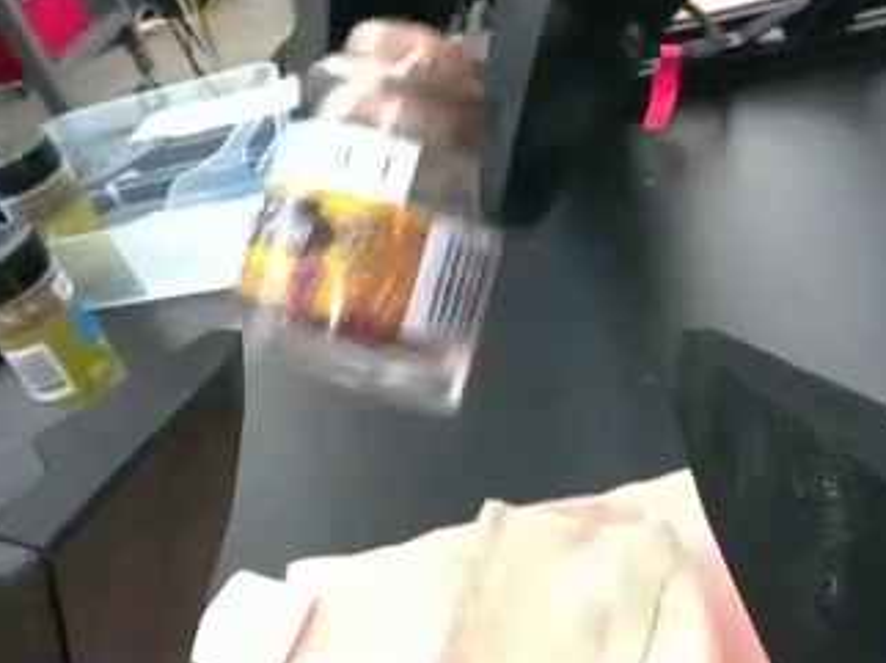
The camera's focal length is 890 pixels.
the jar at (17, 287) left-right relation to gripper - left
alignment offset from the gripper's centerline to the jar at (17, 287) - left 18.1 cm; down 12.1 cm
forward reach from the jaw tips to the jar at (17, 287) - 28.0 cm
